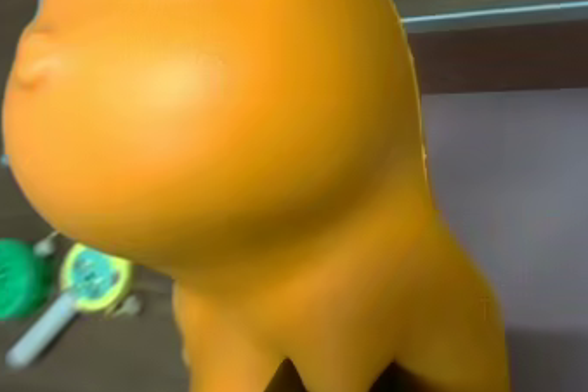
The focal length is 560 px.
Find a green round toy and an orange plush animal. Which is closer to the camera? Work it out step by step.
Green round toy: at (9, 274), depth ~ 36.9 cm
Orange plush animal: at (212, 134), depth ~ 6.5 cm
Depths: 6.5 < 36.9
Answer: orange plush animal
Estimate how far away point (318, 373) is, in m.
0.079
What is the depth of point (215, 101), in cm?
6.5
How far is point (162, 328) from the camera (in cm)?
34.9
